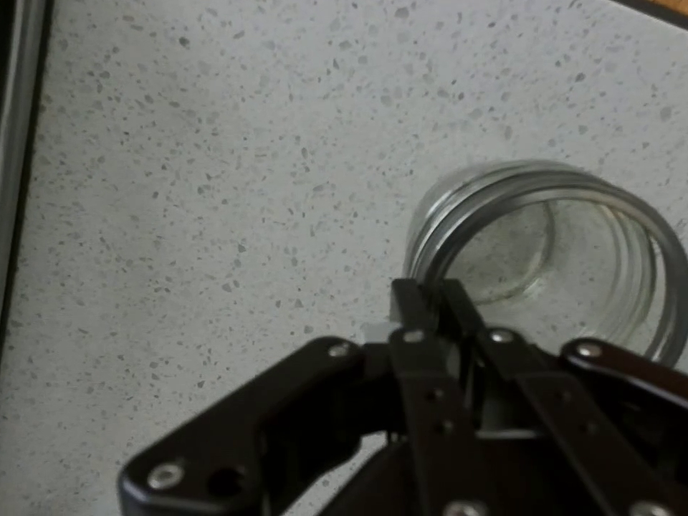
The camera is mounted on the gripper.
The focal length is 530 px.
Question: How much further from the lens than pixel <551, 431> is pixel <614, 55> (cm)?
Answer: 13.0 centimetres.

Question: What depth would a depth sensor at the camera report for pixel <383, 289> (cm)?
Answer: 24.9 centimetres.

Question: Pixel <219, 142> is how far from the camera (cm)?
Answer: 22.4 centimetres.

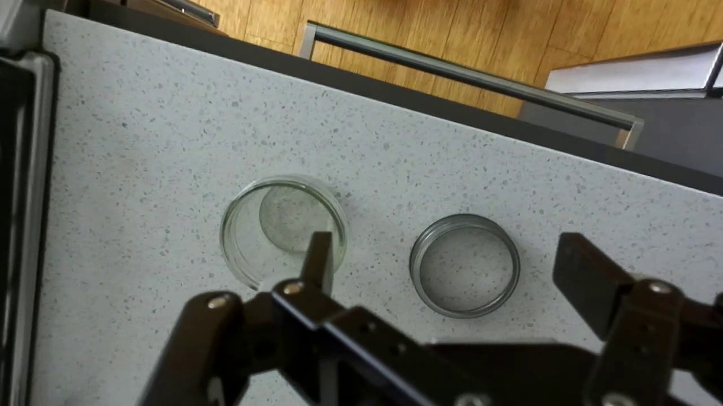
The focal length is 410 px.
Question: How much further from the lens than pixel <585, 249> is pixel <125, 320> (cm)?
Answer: 22.1 centimetres.

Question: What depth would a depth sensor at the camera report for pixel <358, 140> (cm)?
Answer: 32.2 centimetres.

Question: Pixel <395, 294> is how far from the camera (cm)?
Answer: 35.4 centimetres.

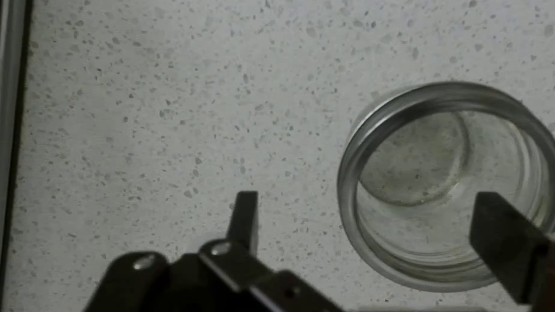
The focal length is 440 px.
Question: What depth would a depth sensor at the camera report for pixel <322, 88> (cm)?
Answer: 23.0 centimetres.

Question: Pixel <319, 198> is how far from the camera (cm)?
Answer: 24.7 centimetres.

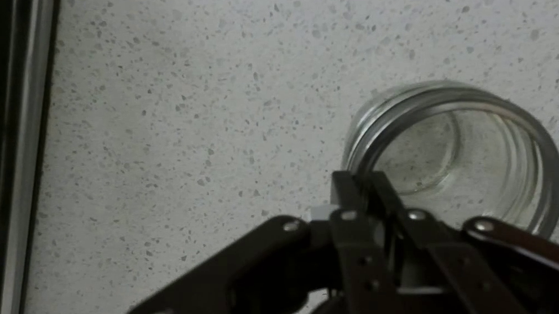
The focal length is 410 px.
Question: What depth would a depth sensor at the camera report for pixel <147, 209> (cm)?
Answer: 25.5 centimetres.

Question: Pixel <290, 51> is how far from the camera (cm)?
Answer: 22.5 centimetres.

